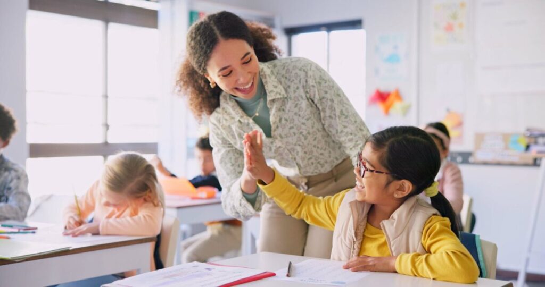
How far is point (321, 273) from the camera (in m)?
1.539
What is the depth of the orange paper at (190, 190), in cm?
404.7
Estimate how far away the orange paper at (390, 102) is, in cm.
535.5
